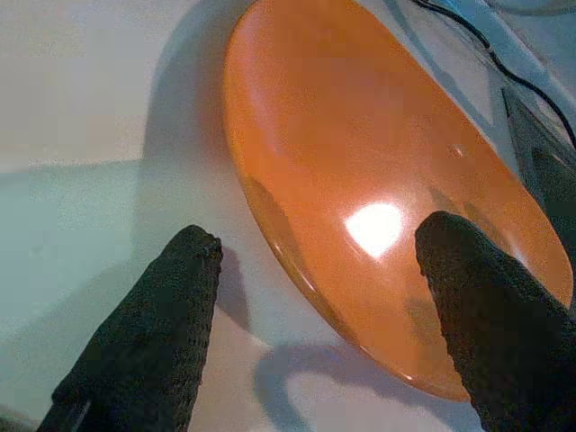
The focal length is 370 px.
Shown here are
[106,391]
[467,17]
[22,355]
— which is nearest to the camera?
[106,391]

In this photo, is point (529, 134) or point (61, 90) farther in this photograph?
point (529, 134)

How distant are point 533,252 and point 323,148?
0.527 feet

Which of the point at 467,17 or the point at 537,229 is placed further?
the point at 467,17

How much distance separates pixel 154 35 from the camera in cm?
14.4

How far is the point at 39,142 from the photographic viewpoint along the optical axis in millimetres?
101

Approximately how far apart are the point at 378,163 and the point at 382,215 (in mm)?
34

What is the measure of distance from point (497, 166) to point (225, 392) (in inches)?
9.03

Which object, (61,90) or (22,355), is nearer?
(22,355)

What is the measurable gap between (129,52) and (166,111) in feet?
0.09

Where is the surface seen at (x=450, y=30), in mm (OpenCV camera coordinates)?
(187, -227, 431)

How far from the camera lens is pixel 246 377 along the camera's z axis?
0.346 feet

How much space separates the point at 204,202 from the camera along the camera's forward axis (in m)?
0.12

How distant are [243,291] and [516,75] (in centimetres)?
51.7

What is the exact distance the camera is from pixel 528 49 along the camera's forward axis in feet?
1.50

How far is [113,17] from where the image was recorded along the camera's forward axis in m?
0.14

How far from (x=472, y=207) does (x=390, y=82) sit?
97 mm

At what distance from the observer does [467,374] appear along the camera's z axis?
2.98 inches

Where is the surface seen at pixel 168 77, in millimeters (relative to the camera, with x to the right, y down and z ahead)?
(-48, -54, 138)

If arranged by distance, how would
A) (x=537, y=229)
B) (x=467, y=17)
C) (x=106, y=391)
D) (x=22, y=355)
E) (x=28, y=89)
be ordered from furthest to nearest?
1. (x=467, y=17)
2. (x=537, y=229)
3. (x=28, y=89)
4. (x=22, y=355)
5. (x=106, y=391)

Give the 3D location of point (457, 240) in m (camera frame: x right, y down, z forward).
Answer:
(0.039, 0.005, 0.086)

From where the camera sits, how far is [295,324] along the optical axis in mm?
121

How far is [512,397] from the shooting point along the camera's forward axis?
63 millimetres
